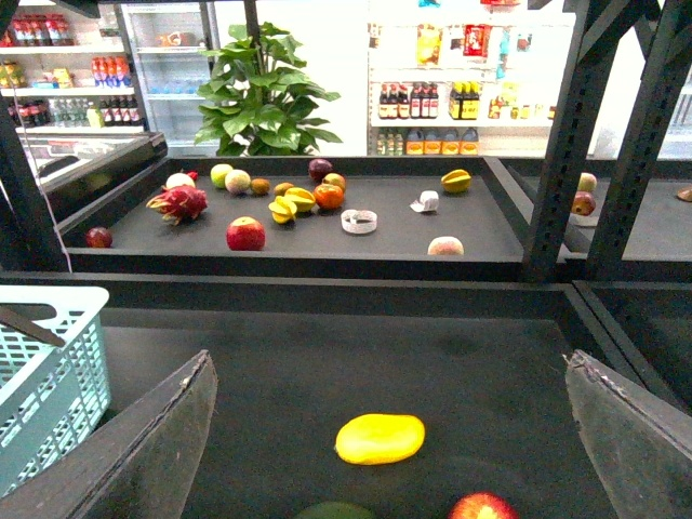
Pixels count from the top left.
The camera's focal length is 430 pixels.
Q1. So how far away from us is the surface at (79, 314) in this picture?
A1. About 22.6 inches.

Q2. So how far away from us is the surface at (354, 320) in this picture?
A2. About 32.6 inches.

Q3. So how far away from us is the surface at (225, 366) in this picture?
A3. About 28.7 inches.

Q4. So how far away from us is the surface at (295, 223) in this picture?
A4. About 48.3 inches.

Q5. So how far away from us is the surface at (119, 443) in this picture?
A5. About 2.7 inches.

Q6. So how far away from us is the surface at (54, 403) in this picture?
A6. About 19.6 inches.

